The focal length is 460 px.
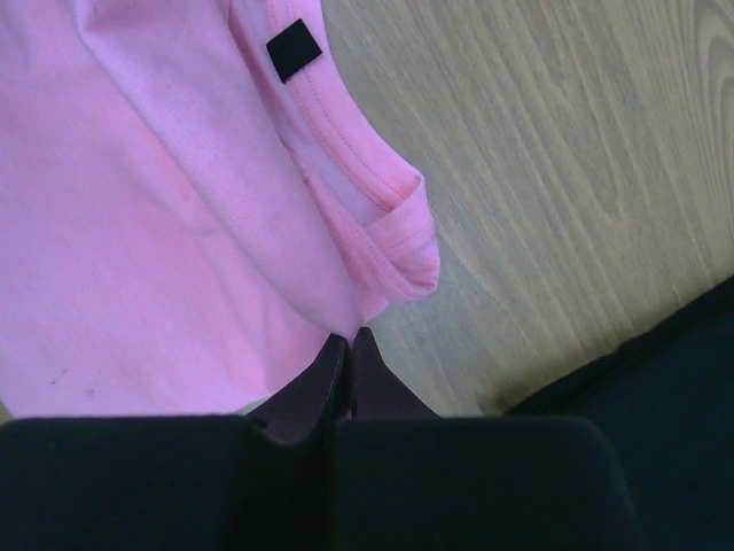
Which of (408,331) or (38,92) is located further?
(408,331)

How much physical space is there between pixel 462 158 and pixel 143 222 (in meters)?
0.146

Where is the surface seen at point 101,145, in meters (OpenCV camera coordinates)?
(-0.111, -0.055, 0.185)

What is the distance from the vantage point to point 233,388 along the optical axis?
0.704ft

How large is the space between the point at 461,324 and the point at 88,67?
0.651 ft

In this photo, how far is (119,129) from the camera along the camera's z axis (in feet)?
0.600

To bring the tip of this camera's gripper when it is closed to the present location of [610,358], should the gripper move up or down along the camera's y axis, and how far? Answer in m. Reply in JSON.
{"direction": "down", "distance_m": 0.023}

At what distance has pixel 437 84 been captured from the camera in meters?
0.203

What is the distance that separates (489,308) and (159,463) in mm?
215

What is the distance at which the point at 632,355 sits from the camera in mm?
233

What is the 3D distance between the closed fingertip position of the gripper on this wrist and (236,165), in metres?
0.070

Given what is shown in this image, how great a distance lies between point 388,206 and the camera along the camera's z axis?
0.199m

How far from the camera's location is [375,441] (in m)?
0.033

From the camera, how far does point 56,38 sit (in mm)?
171

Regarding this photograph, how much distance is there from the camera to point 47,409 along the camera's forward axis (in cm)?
21.1

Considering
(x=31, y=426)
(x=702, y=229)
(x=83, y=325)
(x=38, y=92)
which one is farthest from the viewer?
(x=702, y=229)

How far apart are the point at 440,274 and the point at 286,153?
0.320 ft

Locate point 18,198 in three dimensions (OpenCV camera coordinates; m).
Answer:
(-0.147, -0.034, 0.187)

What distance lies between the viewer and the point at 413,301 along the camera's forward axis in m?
0.215

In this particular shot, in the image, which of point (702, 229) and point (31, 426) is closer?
point (31, 426)

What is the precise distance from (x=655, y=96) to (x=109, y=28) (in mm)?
233

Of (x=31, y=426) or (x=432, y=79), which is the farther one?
(x=432, y=79)

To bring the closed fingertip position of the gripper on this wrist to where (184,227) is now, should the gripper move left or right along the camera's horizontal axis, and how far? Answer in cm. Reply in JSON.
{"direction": "left", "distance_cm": 7.5}

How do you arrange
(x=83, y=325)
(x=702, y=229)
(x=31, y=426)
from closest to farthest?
(x=31, y=426) → (x=83, y=325) → (x=702, y=229)

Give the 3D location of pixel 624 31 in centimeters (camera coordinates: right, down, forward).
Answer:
(11.8, -11.4, 20.6)

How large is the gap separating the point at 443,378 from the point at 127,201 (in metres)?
0.173

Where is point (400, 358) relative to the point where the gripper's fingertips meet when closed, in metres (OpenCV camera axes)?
(0.021, 0.022, 0.086)
